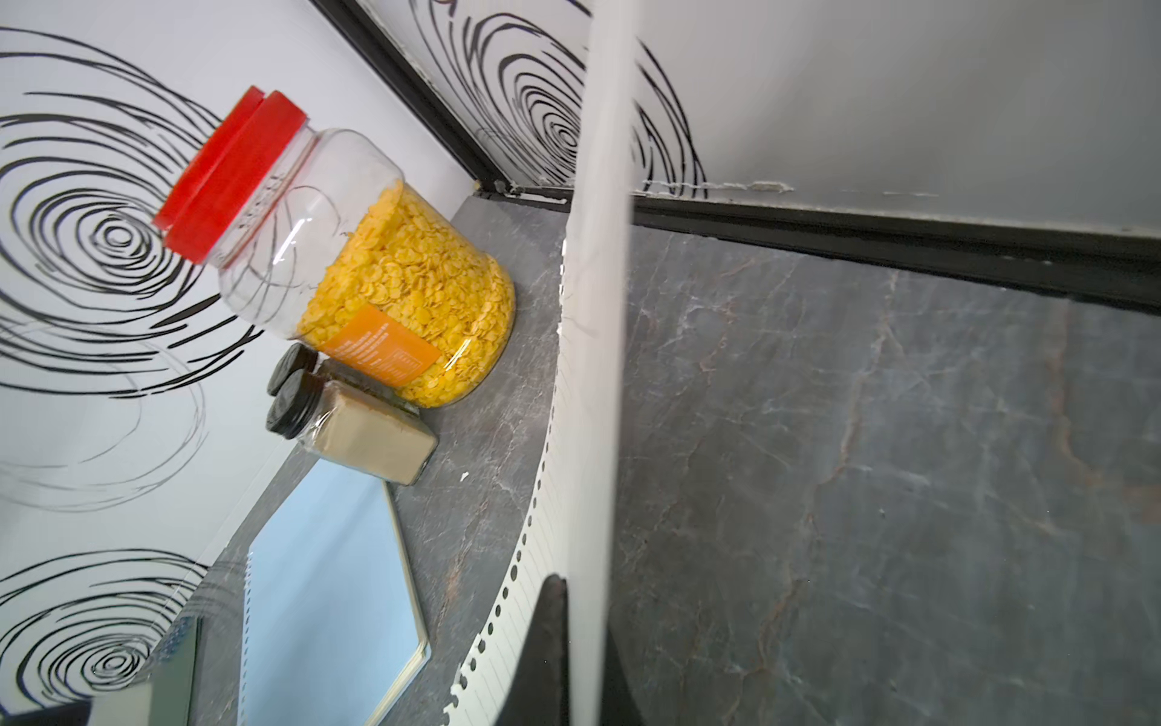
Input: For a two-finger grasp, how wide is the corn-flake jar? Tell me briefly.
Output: My estimate is 121 mm.
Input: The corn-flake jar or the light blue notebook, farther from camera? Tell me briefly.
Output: The light blue notebook is farther.
